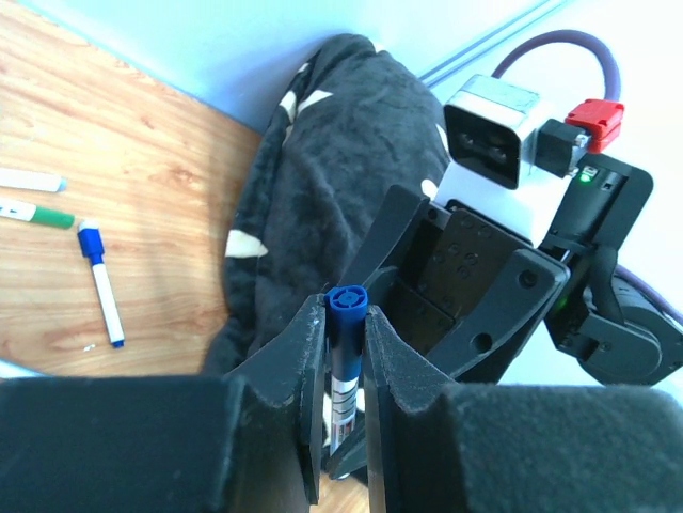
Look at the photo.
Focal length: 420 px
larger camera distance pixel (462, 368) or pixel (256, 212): Pixel (256, 212).
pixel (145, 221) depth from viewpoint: 42.2 centimetres.
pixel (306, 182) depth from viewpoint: 50.1 centimetres.
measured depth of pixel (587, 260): 25.3 centimetres.
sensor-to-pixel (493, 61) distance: 77.6 centimetres.
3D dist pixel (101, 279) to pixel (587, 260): 36.2 centimetres.
